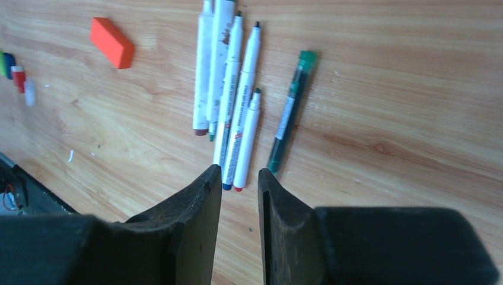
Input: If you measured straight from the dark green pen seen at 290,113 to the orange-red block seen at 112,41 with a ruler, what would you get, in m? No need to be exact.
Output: Close to 0.18 metres.
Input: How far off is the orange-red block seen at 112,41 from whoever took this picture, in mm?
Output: That's 235 millimetres.
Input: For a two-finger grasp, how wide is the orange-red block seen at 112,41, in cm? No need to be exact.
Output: 3 centimetres or so.
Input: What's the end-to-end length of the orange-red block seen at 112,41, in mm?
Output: Probably 55 millimetres.
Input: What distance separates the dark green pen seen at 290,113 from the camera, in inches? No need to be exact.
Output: Around 7 inches.
